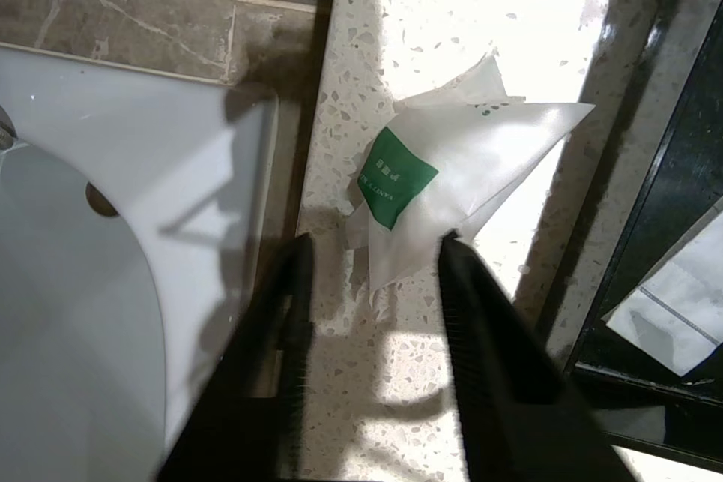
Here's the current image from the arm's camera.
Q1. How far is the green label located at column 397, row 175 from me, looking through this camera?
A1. Relative to the camera, the green label located at column 397, row 175 sits at a depth of 164 mm.

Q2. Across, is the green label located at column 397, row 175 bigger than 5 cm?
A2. Nope.

